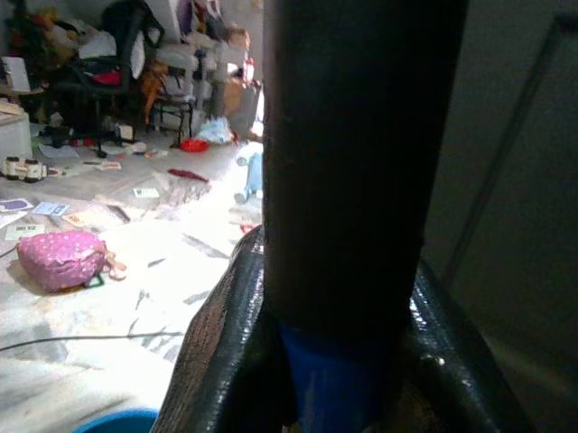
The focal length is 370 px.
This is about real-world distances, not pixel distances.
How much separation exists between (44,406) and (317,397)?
1.114 m

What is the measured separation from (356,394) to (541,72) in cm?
43.7

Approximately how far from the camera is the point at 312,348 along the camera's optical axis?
0.059 meters

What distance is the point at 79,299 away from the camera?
4.040 feet

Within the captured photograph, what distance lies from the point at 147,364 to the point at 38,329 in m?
0.352

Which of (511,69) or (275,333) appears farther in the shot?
(511,69)

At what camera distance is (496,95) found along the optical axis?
0.405m

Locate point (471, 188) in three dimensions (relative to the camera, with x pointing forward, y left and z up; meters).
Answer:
(0.437, -0.215, 0.031)

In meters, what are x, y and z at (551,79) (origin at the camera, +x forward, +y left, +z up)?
(0.373, -0.264, 0.136)

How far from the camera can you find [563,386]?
1.367ft

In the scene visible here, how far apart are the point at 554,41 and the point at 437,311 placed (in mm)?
428

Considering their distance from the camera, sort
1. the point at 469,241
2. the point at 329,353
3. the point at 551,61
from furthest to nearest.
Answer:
the point at 469,241, the point at 551,61, the point at 329,353

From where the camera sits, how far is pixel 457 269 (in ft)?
1.524

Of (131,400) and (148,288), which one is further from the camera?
(148,288)

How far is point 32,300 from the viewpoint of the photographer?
118.4 cm

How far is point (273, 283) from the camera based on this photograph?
0.060 meters

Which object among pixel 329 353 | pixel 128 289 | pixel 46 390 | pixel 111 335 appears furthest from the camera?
pixel 128 289

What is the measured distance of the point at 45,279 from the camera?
3.942 feet

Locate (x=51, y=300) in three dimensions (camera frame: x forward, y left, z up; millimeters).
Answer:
(1200, 781, -283)

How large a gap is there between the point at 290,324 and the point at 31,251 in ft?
4.817

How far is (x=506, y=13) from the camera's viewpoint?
385mm

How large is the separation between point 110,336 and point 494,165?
1.127m

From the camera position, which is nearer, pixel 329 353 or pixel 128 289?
pixel 329 353
